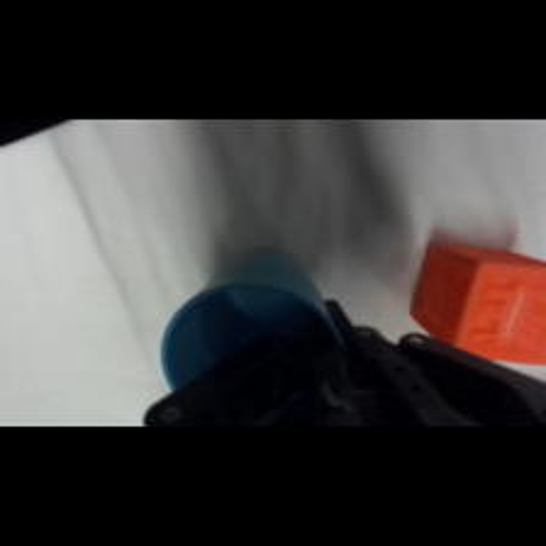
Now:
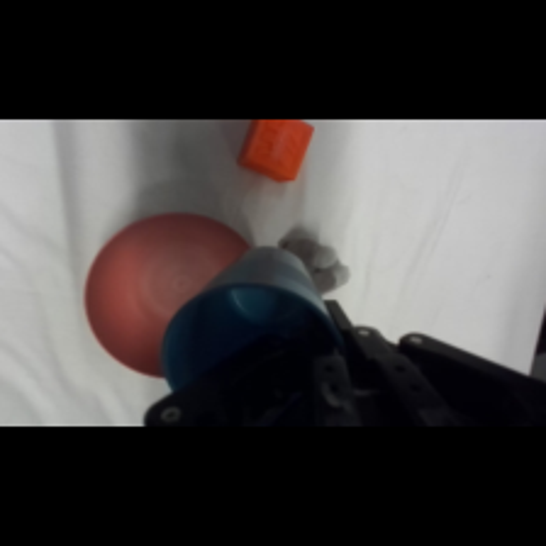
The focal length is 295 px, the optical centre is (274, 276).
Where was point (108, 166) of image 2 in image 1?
hidden
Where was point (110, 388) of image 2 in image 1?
out of view
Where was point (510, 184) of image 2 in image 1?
out of view
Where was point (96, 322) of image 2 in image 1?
out of view
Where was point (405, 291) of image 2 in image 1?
out of view
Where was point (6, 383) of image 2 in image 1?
out of view
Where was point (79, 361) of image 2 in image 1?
out of view
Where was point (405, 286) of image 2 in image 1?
out of view
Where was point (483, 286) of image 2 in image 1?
out of view
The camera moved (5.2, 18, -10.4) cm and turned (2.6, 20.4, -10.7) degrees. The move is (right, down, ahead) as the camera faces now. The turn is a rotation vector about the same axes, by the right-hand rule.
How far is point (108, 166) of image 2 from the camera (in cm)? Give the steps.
Same point in image 1: hidden, so can't triangulate
Depth by eye ~ 30.2 cm
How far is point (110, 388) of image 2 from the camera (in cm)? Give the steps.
Same point in image 1: out of view, so can't triangulate
Depth by eye ~ 36.2 cm
